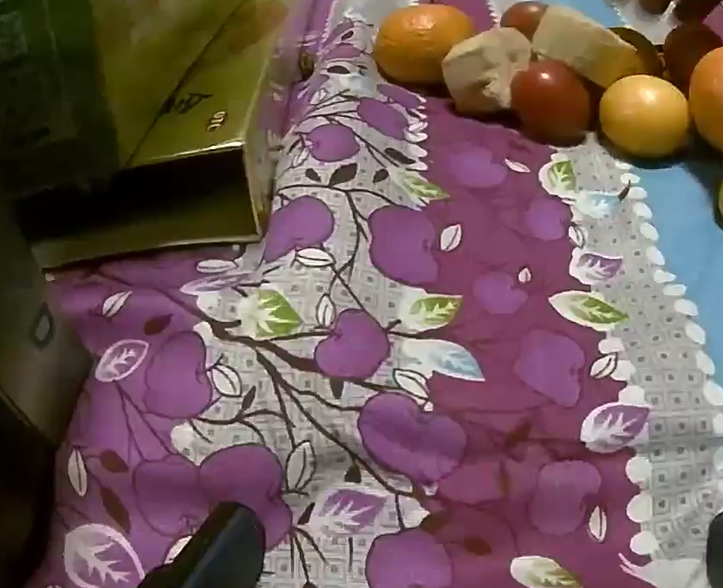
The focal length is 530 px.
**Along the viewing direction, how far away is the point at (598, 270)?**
about 14.1 cm

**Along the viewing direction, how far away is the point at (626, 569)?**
about 8.6 cm

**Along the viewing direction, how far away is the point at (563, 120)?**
about 17.5 cm

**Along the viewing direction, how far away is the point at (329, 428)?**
about 11.0 cm

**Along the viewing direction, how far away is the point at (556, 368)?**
about 12.1 cm

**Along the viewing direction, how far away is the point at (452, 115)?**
about 19.1 cm

